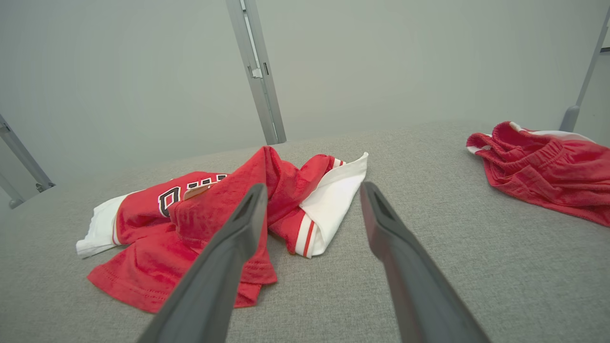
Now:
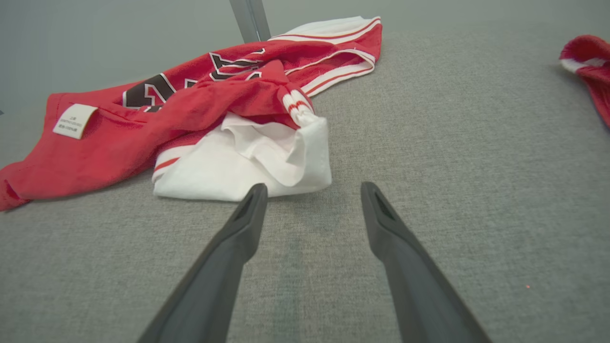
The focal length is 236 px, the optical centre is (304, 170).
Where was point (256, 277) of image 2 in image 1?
[288, 263]
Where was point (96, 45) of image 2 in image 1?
[149, 133]
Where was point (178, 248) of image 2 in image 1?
hidden
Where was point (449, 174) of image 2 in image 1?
[394, 211]
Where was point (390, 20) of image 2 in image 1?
[373, 118]
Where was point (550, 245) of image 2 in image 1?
[445, 243]
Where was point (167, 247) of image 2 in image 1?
hidden
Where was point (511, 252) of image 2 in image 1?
[424, 246]
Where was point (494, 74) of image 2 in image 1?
[428, 156]
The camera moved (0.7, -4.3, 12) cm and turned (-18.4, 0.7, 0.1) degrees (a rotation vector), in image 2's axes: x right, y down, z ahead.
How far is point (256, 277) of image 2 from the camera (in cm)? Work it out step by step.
Match in image 1: (288, 263)
Lens distortion: small
Without the rotation = (288, 263) rotated by (18.4, -0.7, -0.1) degrees = (286, 183)
Parallax in y = 183 - 277 = -94 px
Pixels from centre = 183 - 170 = 13 px
Depth = (focal length * move down - pixels from centre * move ahead) / parallax = (236 * (-4.3) - 13 * 12) / (-94) = (-1014.8 - 156) / (-94) = -1170.8 / (-94) = 12.5 cm
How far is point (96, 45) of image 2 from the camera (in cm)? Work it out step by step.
Match in image 1: (149, 133)
Lens distortion: too large to triangulate
Depth by eye: about 62.2 cm
